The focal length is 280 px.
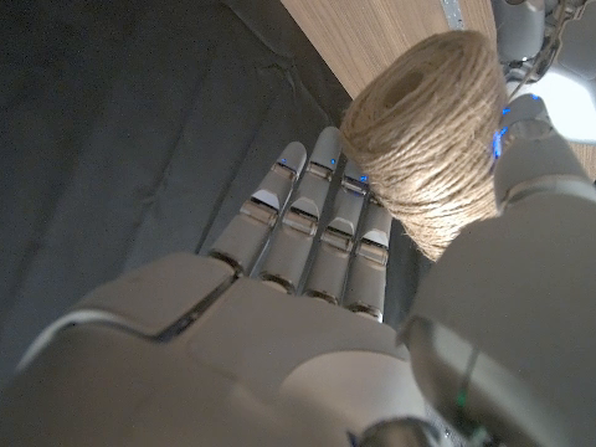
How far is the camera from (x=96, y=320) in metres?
0.06

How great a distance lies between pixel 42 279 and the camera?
390mm

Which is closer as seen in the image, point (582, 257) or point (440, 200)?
point (582, 257)

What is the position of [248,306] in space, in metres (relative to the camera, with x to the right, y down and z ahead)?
(-0.012, 0.019, 0.071)

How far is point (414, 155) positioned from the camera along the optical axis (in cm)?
10.0

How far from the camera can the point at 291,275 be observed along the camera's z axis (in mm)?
104

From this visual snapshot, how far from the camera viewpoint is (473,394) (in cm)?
4.0

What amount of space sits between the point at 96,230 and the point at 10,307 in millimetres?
118

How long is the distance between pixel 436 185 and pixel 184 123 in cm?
40.8

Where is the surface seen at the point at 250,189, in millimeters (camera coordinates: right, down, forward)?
(-78, -54, 495)

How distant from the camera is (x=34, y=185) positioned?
1.216 feet

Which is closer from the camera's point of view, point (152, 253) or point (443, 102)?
point (443, 102)

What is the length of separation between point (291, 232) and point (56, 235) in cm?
39.9

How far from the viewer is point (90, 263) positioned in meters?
0.41

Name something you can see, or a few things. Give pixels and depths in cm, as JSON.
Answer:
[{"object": "spool", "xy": [431, 138], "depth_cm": 9.6}]

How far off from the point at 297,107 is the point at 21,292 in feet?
1.47

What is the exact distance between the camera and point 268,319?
0.224 ft

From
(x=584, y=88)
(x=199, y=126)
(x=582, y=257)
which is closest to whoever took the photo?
(x=582, y=257)
